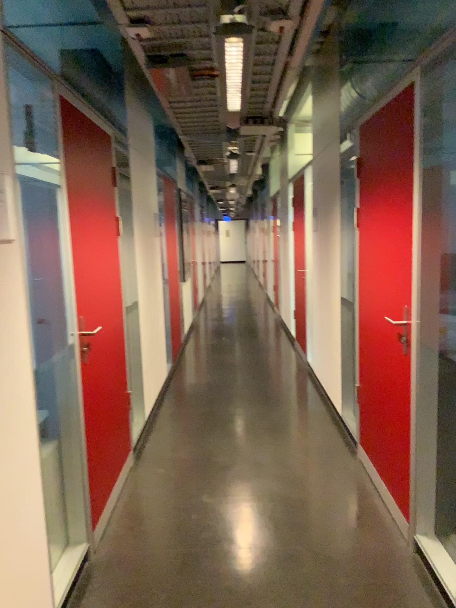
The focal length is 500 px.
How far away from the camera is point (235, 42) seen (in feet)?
7.16

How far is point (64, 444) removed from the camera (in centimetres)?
225

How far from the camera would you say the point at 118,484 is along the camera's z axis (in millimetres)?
2980

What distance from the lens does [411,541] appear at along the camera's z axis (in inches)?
91.1

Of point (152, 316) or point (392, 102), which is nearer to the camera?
point (392, 102)

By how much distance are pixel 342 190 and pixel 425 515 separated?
2077 millimetres

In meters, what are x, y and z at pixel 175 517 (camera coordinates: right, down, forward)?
(-0.27, 1.16, 2.66)

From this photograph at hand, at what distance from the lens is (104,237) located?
279 centimetres

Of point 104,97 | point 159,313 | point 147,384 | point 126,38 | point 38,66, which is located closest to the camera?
point 38,66

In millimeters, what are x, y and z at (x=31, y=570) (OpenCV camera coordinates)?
(-656, 912, 1684)

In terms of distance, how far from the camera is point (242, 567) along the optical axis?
2254mm

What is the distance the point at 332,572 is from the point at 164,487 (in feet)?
3.77

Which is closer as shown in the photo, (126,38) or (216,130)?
(126,38)

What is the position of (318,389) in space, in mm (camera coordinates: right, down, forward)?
(799, 807, 4406)

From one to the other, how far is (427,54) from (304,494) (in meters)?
2.29

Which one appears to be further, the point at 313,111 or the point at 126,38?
the point at 313,111

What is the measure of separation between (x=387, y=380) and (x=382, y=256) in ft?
2.12

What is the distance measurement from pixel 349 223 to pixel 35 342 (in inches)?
80.8

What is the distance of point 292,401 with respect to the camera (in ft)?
14.5

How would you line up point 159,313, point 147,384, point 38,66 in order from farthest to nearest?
point 159,313, point 147,384, point 38,66

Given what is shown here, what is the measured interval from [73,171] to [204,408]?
2608 millimetres

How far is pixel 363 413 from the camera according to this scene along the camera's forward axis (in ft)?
9.99

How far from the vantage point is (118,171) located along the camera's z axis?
3348mm
